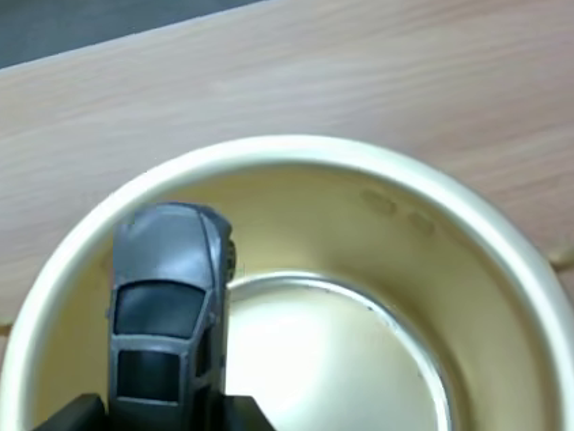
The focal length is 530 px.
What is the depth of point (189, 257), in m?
0.108
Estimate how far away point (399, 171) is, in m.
0.163
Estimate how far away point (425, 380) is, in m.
0.198
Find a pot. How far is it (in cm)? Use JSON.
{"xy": [407, 341], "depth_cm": 20.5}
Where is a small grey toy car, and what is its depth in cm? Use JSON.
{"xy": [174, 254], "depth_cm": 10.9}
